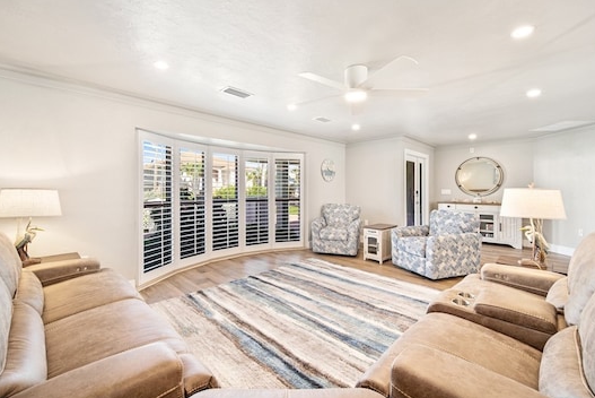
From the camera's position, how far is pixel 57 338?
1357mm

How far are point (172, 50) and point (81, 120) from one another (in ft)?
5.09

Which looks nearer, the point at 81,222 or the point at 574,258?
the point at 574,258

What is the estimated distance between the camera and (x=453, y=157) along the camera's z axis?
23.1ft

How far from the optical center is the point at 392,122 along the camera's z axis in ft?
15.2

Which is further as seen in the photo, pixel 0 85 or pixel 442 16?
pixel 0 85

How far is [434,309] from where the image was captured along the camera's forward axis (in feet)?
5.81

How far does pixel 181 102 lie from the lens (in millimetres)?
3412

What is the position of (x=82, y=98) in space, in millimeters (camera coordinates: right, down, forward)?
(-2394, -1119, 2757)

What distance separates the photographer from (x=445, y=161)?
7.17 metres

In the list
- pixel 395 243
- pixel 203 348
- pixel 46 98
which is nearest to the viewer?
pixel 203 348

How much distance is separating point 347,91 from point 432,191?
5.94 metres

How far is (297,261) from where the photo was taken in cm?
458

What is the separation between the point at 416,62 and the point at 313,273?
9.61ft

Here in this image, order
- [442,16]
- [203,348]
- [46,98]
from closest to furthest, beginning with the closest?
1. [442,16]
2. [203,348]
3. [46,98]

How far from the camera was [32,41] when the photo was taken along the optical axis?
1.91 metres

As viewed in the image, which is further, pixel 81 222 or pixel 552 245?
pixel 552 245

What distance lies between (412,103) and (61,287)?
13.7ft

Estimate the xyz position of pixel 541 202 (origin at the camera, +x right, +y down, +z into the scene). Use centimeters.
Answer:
(202, 2, 232)

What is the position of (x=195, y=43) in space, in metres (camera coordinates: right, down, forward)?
(-0.81, -1.24, 1.99)

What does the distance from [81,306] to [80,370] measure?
3.28ft

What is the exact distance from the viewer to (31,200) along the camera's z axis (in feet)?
7.24

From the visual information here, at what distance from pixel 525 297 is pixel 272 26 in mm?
2371
